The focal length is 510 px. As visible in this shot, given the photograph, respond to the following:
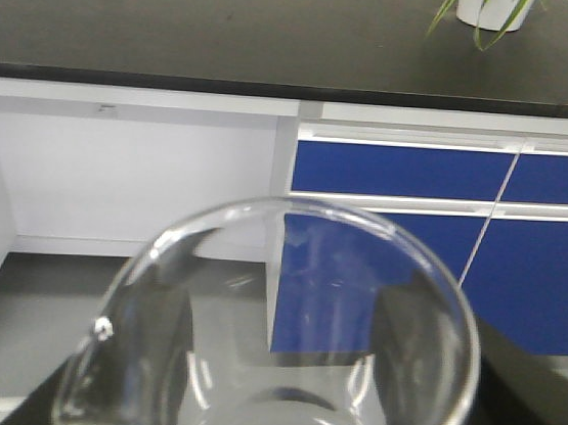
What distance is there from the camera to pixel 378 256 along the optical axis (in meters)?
0.11

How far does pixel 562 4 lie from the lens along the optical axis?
4.187 ft

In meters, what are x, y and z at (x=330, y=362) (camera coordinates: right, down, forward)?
(0.011, 0.034, 0.118)

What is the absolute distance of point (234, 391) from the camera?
0.12 meters

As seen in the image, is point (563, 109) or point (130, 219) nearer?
point (563, 109)

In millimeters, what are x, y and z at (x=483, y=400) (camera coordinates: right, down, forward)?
(33, 32, 87)

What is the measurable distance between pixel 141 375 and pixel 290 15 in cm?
100.4

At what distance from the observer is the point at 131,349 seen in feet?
0.32

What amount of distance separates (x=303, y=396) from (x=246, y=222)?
0.135 ft

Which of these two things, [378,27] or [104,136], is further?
[104,136]

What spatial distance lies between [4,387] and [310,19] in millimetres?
1038

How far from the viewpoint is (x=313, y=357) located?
0.12 meters

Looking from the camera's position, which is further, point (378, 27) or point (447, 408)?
point (378, 27)

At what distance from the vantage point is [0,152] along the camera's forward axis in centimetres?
122.4

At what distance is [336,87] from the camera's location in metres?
0.77

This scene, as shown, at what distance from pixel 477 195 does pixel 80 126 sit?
34.95 inches

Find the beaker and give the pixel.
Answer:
(265, 337)

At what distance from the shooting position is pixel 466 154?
0.88 m
